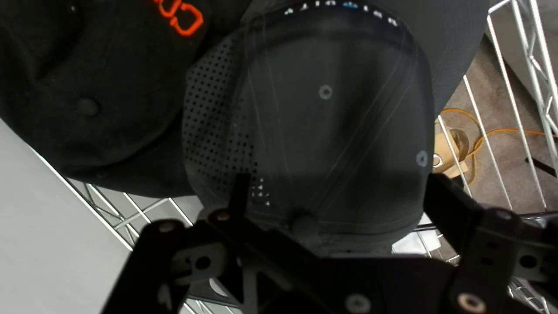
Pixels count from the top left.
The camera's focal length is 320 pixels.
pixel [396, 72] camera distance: 16.8cm
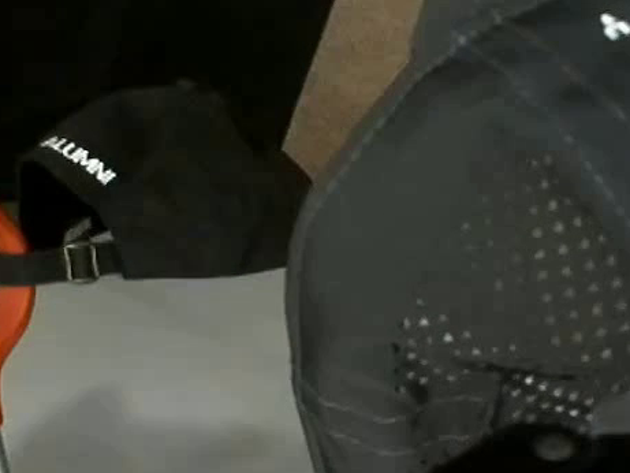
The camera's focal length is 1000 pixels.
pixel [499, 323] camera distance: 16.9cm
